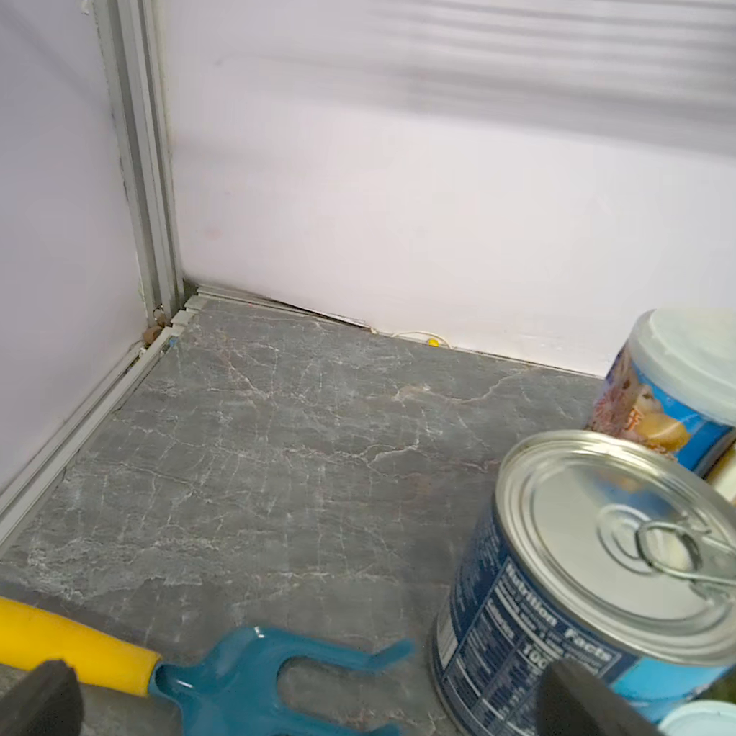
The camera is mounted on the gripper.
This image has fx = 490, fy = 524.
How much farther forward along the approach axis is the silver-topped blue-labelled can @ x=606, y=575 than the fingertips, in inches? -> 2.1 in from the fingertips.
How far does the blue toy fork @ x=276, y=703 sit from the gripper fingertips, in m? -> 0.145 m, roughly.
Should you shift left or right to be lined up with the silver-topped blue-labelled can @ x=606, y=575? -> I'm going with right.
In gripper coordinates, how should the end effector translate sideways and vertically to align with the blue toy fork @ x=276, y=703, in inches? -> The in-plane displacement from the gripper axis to the blue toy fork @ x=276, y=703 amounts to 0.4 in to the left and 4.8 in down.
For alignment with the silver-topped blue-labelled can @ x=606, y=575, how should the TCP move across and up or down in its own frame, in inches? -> Move 3.8 in to the right and 1.0 in down.
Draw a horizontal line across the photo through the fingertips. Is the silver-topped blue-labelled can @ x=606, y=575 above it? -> Yes.
